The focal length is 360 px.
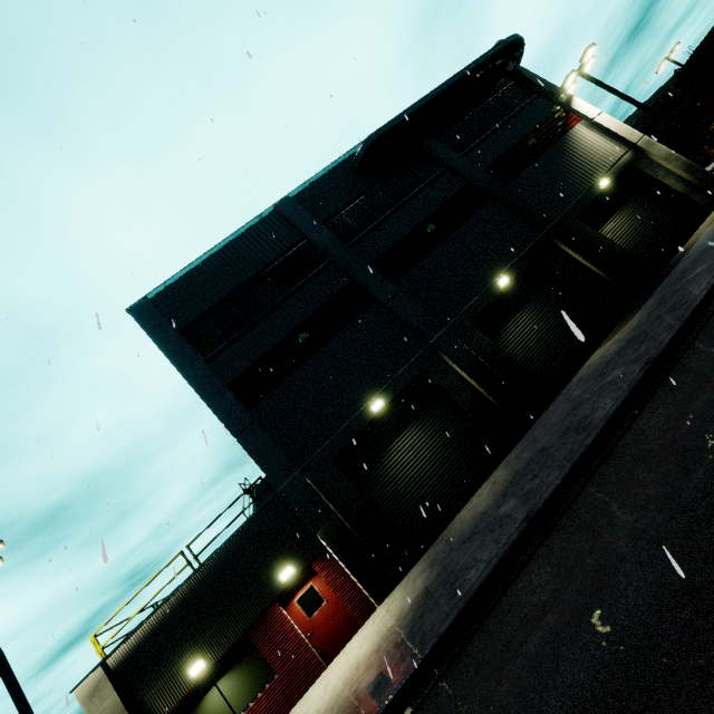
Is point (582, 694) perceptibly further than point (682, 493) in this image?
No

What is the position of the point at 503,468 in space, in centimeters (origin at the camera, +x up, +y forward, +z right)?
(-376, 1208, 496)

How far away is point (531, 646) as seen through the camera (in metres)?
5.02

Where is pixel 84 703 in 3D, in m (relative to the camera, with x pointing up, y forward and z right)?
(-10.20, 10.51, -8.03)

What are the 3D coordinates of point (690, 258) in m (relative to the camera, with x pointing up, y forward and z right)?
(3.76, 13.60, 12.69)

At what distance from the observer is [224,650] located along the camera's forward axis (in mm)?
11117

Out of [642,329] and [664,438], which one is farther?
[642,329]

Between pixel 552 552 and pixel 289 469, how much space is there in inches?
345

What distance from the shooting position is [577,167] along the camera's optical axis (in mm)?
18203

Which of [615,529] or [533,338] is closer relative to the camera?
[615,529]

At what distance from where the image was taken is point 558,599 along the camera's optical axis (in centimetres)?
532

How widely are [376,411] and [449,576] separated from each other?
20.5 ft

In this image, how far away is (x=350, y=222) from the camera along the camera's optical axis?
1712 centimetres

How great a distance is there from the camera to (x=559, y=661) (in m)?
4.44

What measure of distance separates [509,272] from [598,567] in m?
13.2

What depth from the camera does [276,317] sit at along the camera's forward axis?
1523 centimetres

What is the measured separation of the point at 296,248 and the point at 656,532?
15424mm

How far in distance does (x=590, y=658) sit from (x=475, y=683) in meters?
2.11

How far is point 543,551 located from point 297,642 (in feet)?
28.9

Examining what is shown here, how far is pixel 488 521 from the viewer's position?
30.7 ft

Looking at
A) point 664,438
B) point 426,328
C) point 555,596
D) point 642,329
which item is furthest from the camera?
point 426,328

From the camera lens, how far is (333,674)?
9.95m

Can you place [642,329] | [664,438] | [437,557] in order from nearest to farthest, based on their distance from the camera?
[664,438] → [437,557] → [642,329]
